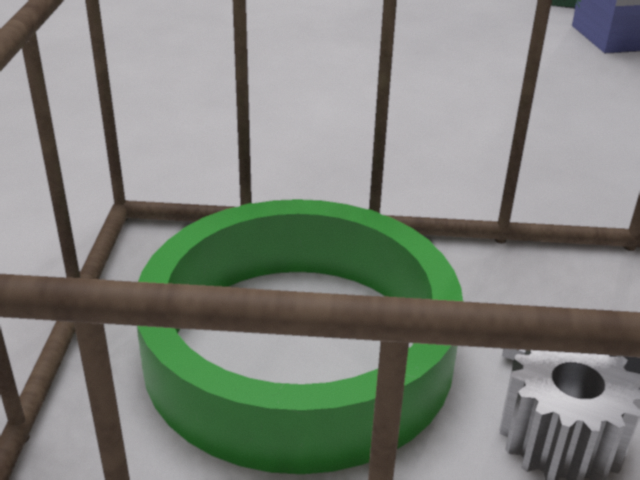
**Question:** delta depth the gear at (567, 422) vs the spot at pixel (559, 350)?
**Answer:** 8.4 centimetres

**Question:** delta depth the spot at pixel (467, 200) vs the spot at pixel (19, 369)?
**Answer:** 8.0 centimetres

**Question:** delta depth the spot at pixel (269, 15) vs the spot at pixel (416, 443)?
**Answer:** 25.1 centimetres

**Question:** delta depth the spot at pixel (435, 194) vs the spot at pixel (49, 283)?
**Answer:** 20.5 centimetres

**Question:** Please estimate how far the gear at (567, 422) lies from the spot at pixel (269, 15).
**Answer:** 33.5 centimetres

